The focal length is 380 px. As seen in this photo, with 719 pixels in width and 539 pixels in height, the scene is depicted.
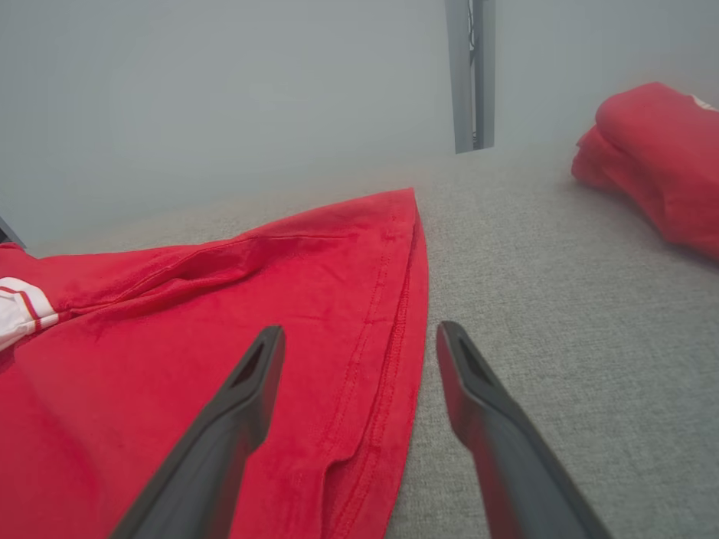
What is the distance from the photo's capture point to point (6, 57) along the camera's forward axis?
616 millimetres

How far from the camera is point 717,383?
14.9cm

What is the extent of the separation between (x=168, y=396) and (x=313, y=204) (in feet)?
0.703

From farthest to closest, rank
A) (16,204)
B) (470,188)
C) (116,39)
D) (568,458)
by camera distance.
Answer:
(16,204), (116,39), (470,188), (568,458)

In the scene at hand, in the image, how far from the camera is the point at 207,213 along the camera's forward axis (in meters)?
0.400

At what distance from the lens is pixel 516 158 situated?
354 mm

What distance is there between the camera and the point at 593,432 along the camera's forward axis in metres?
0.142

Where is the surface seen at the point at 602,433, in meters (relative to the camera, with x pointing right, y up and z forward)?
(0.094, -0.063, 0.141)

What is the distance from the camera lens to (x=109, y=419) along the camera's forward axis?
184 mm

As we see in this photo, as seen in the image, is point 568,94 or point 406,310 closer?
point 406,310

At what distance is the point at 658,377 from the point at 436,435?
97mm

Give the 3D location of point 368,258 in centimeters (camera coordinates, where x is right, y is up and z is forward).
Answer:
(0.5, 0.7, 25.1)

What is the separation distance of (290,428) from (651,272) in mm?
203

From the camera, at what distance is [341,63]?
61.8 centimetres

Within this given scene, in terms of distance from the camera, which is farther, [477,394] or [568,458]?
[568,458]

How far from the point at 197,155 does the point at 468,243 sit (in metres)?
0.616

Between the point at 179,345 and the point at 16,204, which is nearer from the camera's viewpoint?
the point at 179,345

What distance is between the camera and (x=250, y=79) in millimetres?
633

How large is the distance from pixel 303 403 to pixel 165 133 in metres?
0.675

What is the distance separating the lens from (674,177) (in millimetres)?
202

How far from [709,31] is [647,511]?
769 millimetres

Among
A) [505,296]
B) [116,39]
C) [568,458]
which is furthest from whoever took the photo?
[116,39]

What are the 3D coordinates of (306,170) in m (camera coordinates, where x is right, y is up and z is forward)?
(-0.099, 0.182, 0.718)
